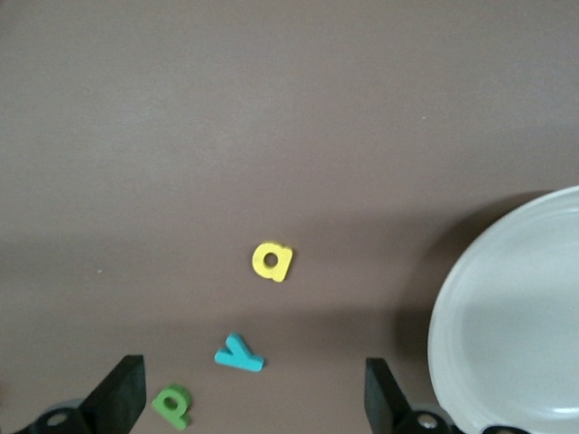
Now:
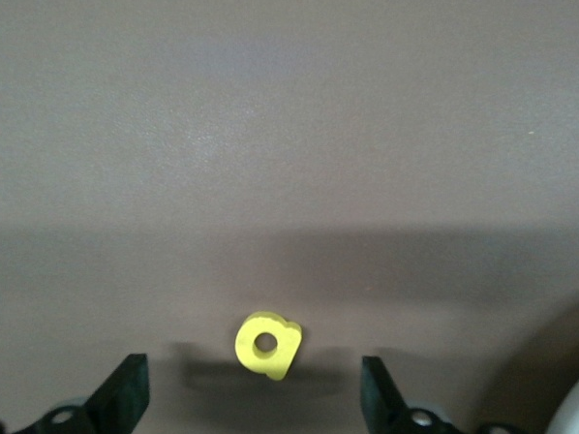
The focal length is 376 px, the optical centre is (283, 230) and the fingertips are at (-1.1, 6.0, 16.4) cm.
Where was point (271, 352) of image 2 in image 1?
[274, 265]
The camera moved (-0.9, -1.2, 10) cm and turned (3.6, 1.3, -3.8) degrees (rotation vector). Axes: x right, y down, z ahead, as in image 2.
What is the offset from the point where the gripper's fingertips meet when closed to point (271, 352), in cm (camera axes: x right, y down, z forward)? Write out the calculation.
In image 1: (274, 265)
Lens distortion: small
With the camera's turn undone = (274, 265) rotated by (-3.6, -1.3, 3.8) degrees = (262, 288)
Shift in y = 288 - 352 = -64 px
Pixels from centre = 288 - 230 = 58 px
Depth = (focal length × move down - pixels from centre × move ahead) / shift = (376 × (-1.2) - 58 × 10) / (-64) = (-451.2 - 580) / (-64) = -1031.2 / (-64) = 16.1 cm
Right of the camera = (x - centre x) × depth / focal length = (271 - 283) × 16.1 / 376 = -0.5 cm
Down from the camera = (y - centre y) × depth / focal length = (352 - 230) × 16.1 / 376 = 5.2 cm
Offset = (right, down, depth) - fingertips = (-0.5, 5.2, 16.1) - (-1.1, 6.0, 16.4) = (0.6, -0.8, -0.3) cm
Is that point where the fingertips would close? yes
